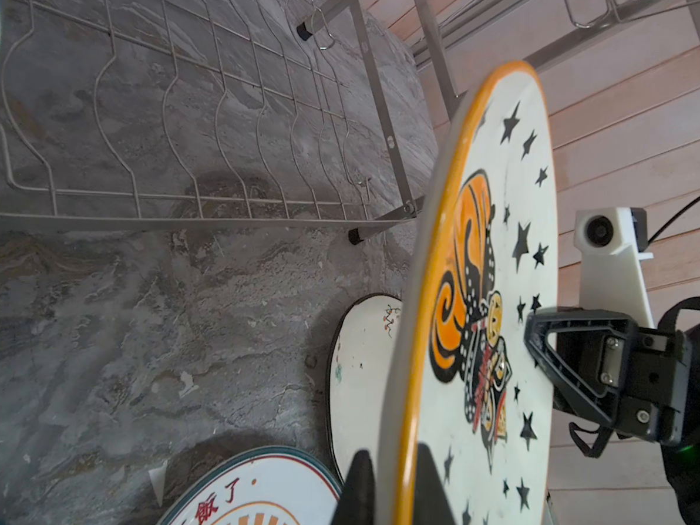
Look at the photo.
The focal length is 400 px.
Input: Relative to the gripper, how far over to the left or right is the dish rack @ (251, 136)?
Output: 12.3 cm to the left
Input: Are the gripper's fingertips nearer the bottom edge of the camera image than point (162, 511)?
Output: no
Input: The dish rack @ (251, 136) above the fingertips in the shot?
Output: yes
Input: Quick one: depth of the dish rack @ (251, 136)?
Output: about 33.4 cm
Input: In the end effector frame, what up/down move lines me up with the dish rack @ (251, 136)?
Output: 1.1 cm up
